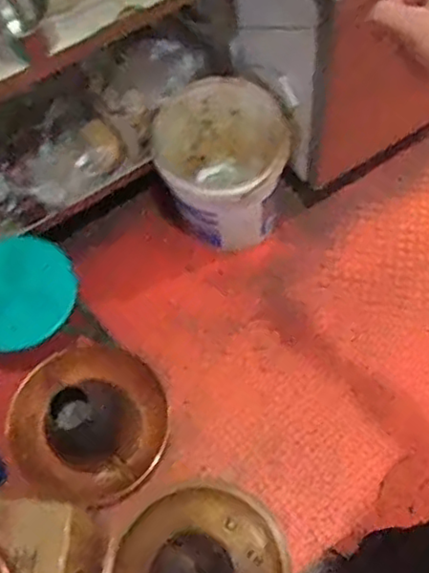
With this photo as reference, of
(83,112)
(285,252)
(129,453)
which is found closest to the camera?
(129,453)

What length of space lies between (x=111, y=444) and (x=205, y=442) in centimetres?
24.1

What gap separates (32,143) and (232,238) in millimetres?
515

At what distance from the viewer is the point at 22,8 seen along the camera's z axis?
1238 mm

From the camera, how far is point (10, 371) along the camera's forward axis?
5.571ft

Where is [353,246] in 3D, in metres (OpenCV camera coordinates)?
(0.390, -0.110, 1.756)

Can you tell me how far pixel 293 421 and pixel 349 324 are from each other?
1.000 feet

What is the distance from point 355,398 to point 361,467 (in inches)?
6.76

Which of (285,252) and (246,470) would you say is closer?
(246,470)

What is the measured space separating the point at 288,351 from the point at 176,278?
372 millimetres

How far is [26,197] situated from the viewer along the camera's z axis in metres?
1.591

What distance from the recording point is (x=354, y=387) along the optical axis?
62.67 inches

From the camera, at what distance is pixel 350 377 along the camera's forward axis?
160.4 centimetres

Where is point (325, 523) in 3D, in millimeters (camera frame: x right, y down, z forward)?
(260, 559, 1458)

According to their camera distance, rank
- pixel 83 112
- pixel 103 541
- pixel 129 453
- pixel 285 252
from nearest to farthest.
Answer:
pixel 103 541 < pixel 129 453 < pixel 83 112 < pixel 285 252

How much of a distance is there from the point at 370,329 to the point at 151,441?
63.1 cm

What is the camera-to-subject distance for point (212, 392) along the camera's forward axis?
159.3 centimetres

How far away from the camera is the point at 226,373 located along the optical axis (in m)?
1.633

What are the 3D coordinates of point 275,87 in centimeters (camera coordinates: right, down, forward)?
(15.2, -48.4, 156.8)

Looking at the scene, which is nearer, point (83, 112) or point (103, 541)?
point (103, 541)

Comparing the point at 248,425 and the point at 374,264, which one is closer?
the point at 248,425

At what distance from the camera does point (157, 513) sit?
1325mm

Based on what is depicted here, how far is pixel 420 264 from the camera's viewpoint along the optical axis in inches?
67.14
